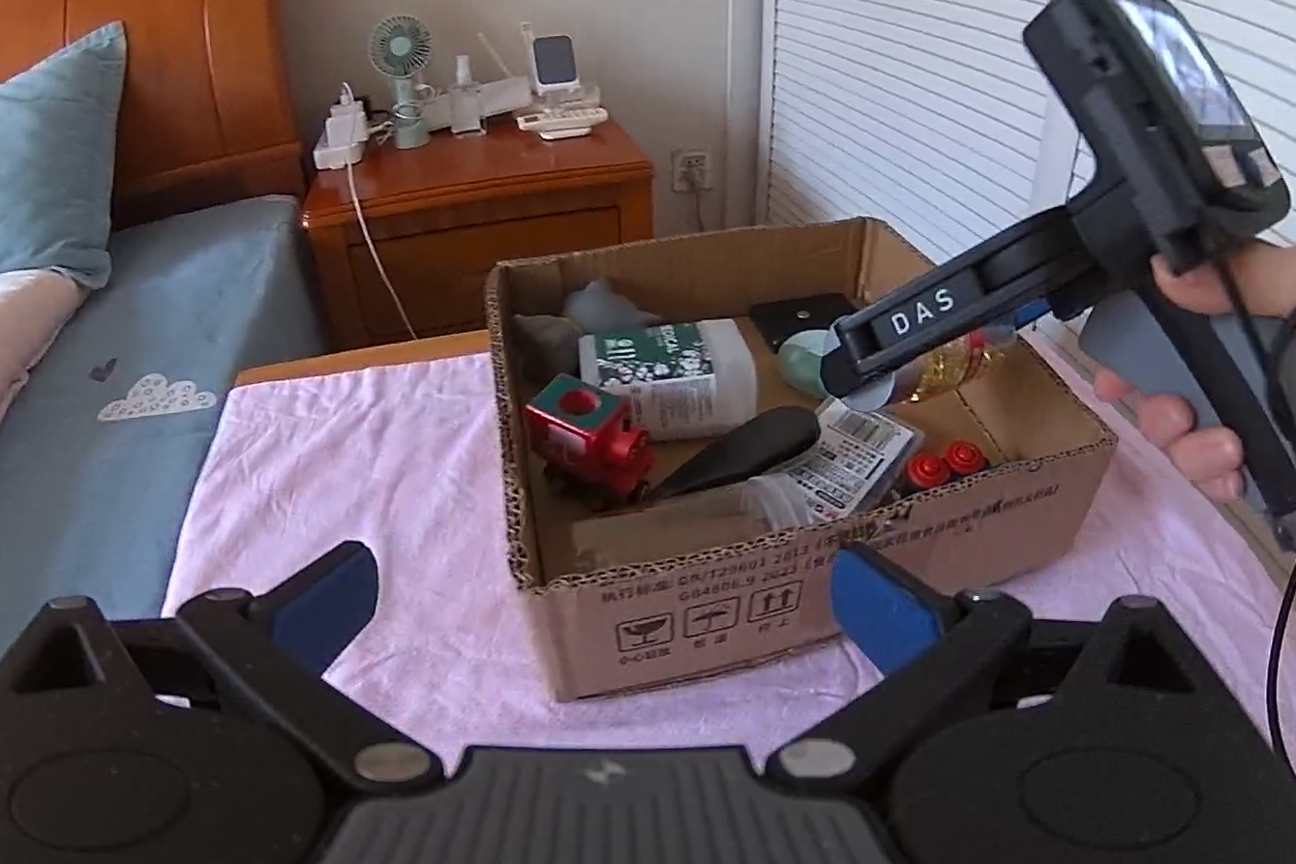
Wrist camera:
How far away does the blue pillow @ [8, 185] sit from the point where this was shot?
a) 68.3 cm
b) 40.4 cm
a)
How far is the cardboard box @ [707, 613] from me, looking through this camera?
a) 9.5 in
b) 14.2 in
a)
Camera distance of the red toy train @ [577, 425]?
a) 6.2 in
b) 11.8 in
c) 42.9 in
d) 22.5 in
b)
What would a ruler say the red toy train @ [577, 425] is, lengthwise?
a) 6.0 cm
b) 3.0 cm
a)
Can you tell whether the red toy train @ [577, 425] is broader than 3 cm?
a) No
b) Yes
b)
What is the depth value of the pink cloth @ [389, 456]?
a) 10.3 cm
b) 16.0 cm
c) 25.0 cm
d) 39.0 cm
d)
